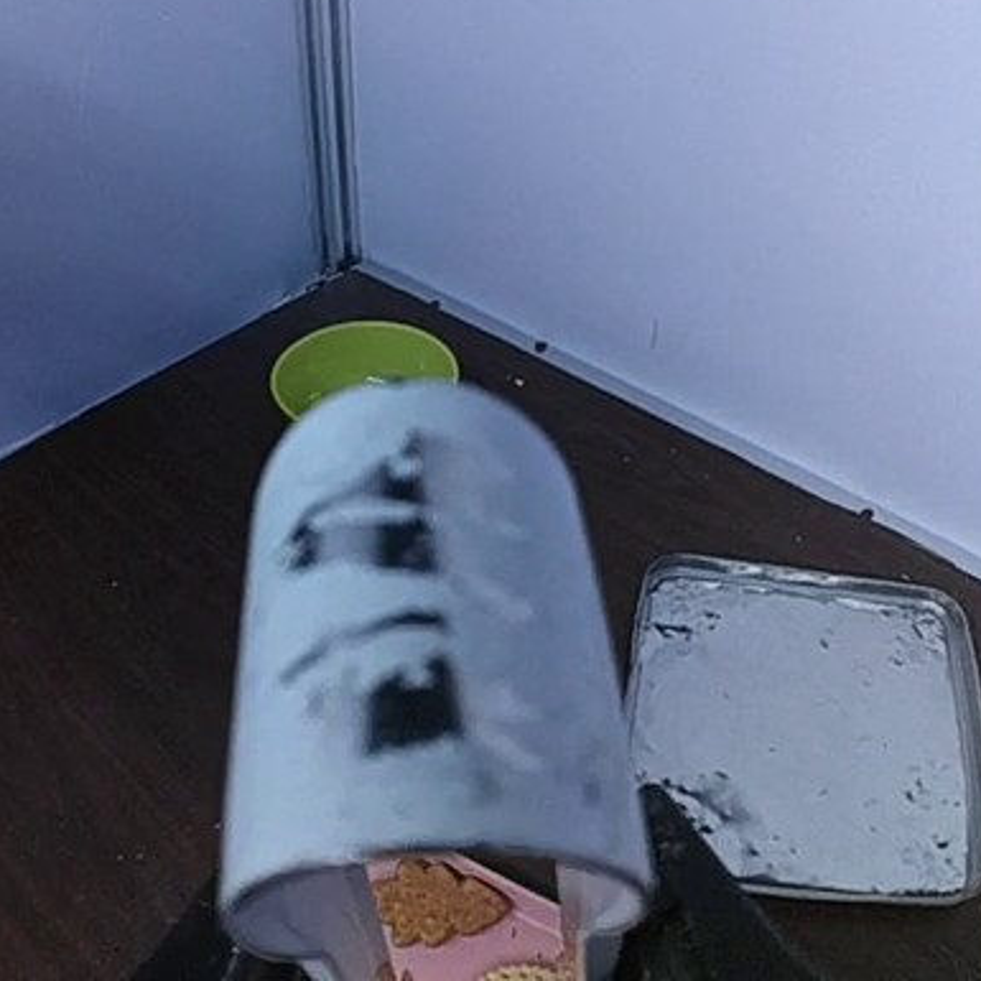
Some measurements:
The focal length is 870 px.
Input: sideways move needed to align with the brown cookie at <444, 900>? Answer in millimeters. Roughly is fine. Count right as positive.
Output: -6
Input: What's the tool-frame vertical offset between the gripper's line and the brown cookie at <444, 900>? Answer in millimeters. Roughly is fine. Count up as positive.
Output: -228
Input: How far forward, along the gripper's axis, is the brown cookie at <444, 900> from the tips of the jaws? Answer in millimeters. Roughly is fine.
Output: 125
